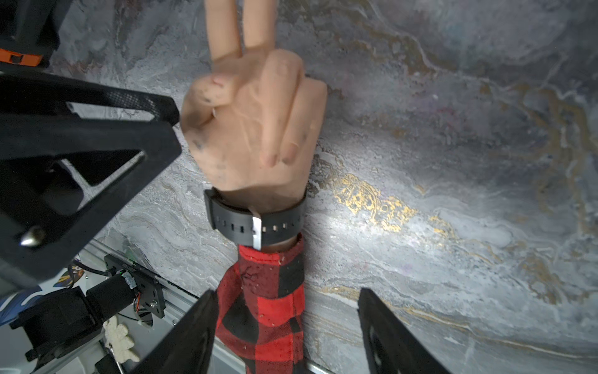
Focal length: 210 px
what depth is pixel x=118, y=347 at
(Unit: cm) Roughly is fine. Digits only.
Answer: 55
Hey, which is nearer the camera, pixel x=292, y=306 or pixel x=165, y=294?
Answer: pixel x=292, y=306
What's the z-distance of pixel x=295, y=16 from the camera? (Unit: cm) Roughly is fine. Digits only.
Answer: 16
